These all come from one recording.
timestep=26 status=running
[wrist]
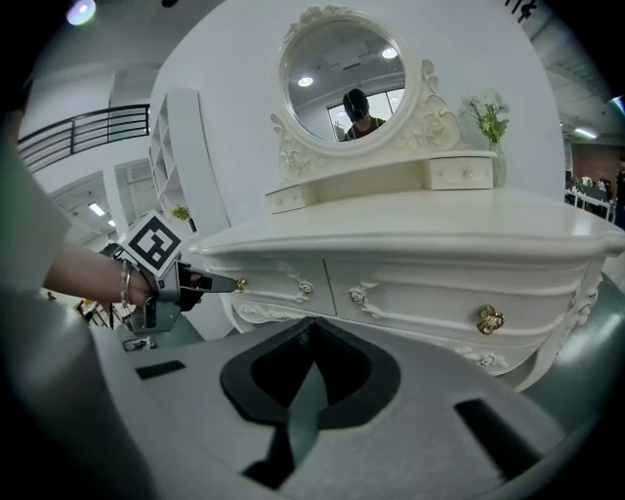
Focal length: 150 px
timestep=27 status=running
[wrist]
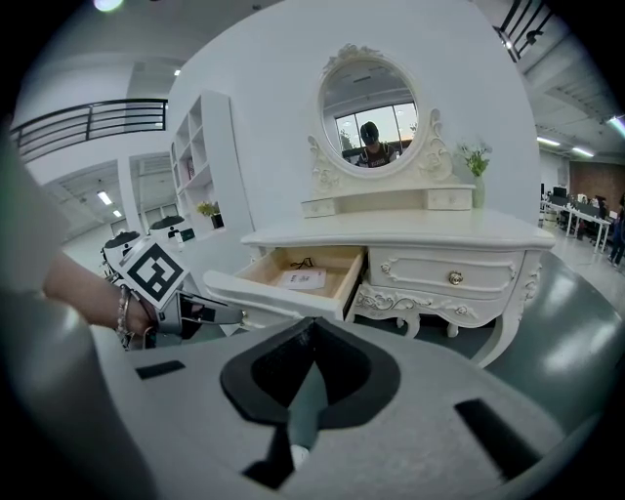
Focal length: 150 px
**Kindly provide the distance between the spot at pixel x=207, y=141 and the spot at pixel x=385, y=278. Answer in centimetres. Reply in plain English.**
About 134.0 centimetres, straight-line.

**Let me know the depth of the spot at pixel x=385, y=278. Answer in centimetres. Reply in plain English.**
Around 35.4 centimetres.

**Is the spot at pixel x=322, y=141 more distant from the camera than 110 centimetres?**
no

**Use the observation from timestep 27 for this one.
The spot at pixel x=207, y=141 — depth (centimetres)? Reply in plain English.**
Depth: 78.6 centimetres.

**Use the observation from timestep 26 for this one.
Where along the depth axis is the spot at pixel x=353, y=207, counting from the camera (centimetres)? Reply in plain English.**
It's about 30.7 centimetres away.

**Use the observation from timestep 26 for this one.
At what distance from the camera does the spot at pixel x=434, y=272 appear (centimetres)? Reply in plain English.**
That's 12.1 centimetres.

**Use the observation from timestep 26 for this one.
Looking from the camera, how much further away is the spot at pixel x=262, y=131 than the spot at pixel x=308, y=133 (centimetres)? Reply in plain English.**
By about 10.3 centimetres.

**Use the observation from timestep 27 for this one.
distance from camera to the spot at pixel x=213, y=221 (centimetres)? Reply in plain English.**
118.2 centimetres.

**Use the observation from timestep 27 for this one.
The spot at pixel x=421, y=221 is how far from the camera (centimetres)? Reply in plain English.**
I'd estimate 35.6 centimetres.

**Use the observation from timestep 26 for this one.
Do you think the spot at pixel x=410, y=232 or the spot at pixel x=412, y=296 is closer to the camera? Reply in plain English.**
The spot at pixel x=410, y=232 is nearer the lens.

